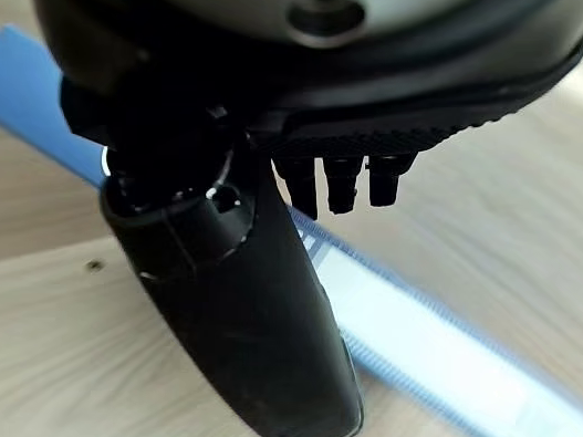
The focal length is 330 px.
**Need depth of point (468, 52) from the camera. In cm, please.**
Depth: 4.8 cm.

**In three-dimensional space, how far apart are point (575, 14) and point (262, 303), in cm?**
Straight line: 6.3 cm.

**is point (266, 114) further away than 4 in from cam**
No.

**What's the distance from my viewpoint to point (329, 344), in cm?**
Depth: 7.8 cm.

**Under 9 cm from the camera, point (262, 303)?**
Yes.

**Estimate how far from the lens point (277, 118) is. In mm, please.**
I'd say 58 mm.

